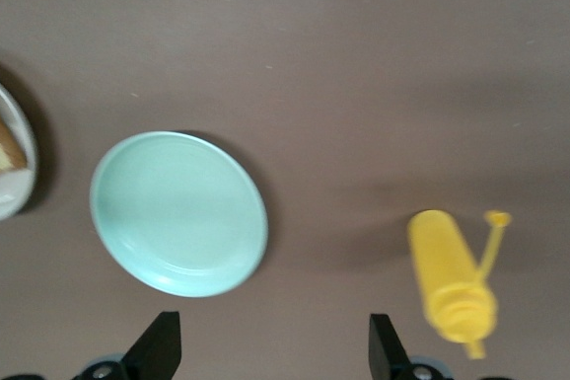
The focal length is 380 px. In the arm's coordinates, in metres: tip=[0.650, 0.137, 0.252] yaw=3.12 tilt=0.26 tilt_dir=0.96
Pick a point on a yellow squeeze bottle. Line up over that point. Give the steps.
Yellow squeeze bottle: pixel (457, 297)
Going straight down, the gripper lands at: (324, 167)
Gap right in the picture ≈ 0.107 m
Gap up in the picture ≈ -0.055 m
Picture right, in the arm's axes = (cos(yaw), sin(yaw)) = (cos(3.12), sin(3.12)) = (-1.000, 0.022)
Picture up, in the arm's axes = (-sin(yaw), cos(yaw)) = (-0.022, -1.000)
Move = gap right * picture right + gap up * picture up = 0.107 * (-1.000, 0.022) + (-0.055) * (-0.022, -1.000) = (-0.106, 0.057) m
Target = tip + move = (0.650, 0.137) + (-0.106, 0.057) = (0.544, 0.194) m
Distance to move = sqrt((-0.106)^2 + 0.057^2) = 0.120 m
Lined up before moving (within 0.02 m)? 0.120 >= 0.02, so no
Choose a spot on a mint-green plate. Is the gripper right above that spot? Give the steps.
Mint-green plate: pixel (178, 211)
Going straight down, the gripper lands at: (324, 167)
Gap right in the picture ≈ -0.166 m
Gap up in the picture ≈ -0.056 m
Picture right, in the arm's axes = (cos(yaw), sin(yaw)) = (cos(3.12), sin(3.12)) = (-1.000, 0.022)
Picture up, in the arm's axes = (-sin(yaw), cos(yaw)) = (-0.022, -1.000)
Move = gap right * picture right + gap up * picture up = -0.166 * (-1.000, 0.022) + (-0.056) * (-0.022, -1.000) = (0.167, 0.052) m
Target = tip + move = (0.650, 0.137) + (0.167, 0.052) = (0.817, 0.189) m
Distance to move = sqrt(0.167^2 + 0.052^2) = 0.175 m
Lined up (within 0.02 m)? 0.175 >= 0.02, so no
